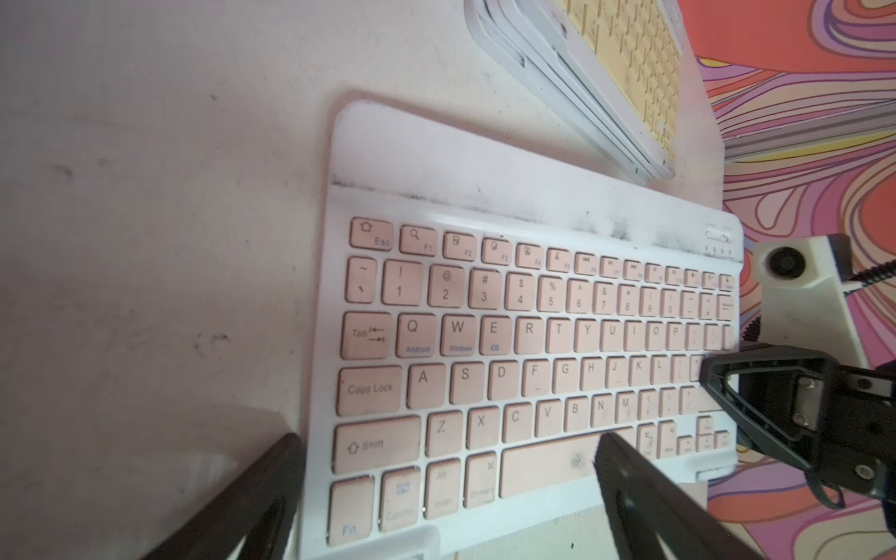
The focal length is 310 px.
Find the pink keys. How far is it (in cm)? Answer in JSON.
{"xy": [533, 339], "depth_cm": 13.3}
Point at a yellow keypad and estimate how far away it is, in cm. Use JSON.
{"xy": [630, 62], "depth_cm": 20.3}
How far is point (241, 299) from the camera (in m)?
0.087
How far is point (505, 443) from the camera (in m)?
0.125
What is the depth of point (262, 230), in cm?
9.0
